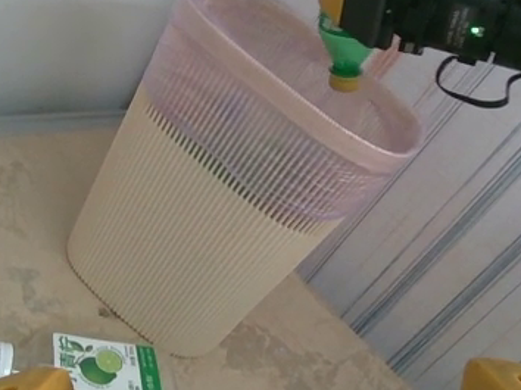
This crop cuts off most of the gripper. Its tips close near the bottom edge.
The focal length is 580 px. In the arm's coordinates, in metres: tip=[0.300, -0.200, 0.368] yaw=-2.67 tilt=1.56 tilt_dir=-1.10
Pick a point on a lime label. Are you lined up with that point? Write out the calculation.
Lime label: at (105, 368)
Going straight down, the gripper lands: below the picture
Error right in the picture ~ 0.036 m
Error up in the picture ~ 0.277 m
Picture right, in the arm's axes = (cos(yaw), sin(yaw)) = (cos(-2.67), sin(-2.67)) = (-0.891, -0.454)
Picture up, in the arm's axes = (-sin(yaw), cos(yaw)) = (0.454, -0.891)
Move = error right * picture right + error up * picture up = 0.036 * (-0.891, -0.454) + 0.277 * (0.454, -0.891) = (0.094, -0.263) m
New position = tip + move = (0.300, -0.200) + (0.094, -0.263) = (0.394, -0.463) m
Length of the move = sqrt(0.094**2 + (-0.263)**2) = 0.279 m
Lined up (within 0.02 m)? 0.279 >= 0.02, so no
